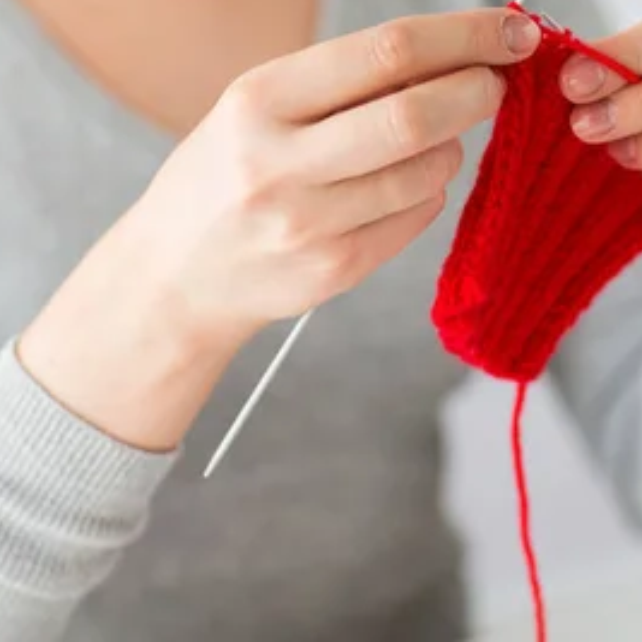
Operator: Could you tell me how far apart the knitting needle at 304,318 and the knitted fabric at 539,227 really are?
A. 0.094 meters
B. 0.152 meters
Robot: A. 0.094 meters
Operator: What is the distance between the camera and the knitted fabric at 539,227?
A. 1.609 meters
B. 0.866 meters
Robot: B. 0.866 meters
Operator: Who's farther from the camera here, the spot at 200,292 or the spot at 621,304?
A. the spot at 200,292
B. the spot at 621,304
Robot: B. the spot at 621,304
